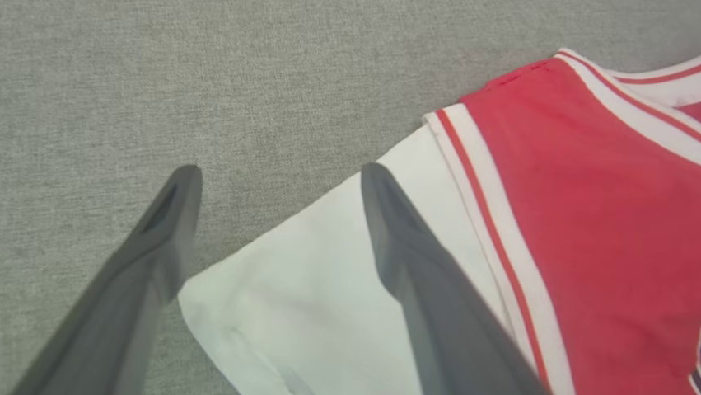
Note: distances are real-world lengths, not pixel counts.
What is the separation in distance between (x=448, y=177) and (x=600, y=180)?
0.217 ft

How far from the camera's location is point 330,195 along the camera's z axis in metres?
0.173

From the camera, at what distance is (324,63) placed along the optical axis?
0.189 metres

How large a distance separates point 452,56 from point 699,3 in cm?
19.2

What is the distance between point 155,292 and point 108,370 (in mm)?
17

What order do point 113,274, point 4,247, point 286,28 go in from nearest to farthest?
point 113,274 < point 4,247 < point 286,28

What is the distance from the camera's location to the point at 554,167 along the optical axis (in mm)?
187

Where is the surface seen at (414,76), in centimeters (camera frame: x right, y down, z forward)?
(3.1, -6.0, 19.8)

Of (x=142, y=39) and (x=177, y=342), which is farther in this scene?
(x=142, y=39)

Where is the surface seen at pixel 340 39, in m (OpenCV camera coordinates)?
(-0.005, -0.079, 0.195)

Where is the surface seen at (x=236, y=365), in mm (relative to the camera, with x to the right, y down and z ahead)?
(-43, 62, 153)

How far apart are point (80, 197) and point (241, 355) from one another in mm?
89

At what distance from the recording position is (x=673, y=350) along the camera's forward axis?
0.595 feet

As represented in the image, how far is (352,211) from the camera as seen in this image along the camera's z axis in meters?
0.174

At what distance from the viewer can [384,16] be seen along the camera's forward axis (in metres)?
0.205

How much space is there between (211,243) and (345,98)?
0.089 meters

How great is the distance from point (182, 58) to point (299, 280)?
0.371 ft

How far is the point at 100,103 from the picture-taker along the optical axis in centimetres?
15.9

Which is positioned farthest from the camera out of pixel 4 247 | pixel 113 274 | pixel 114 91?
pixel 114 91

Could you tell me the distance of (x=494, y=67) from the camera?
0.692ft

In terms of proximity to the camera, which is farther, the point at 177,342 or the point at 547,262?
the point at 547,262

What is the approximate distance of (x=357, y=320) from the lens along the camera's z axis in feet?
0.548
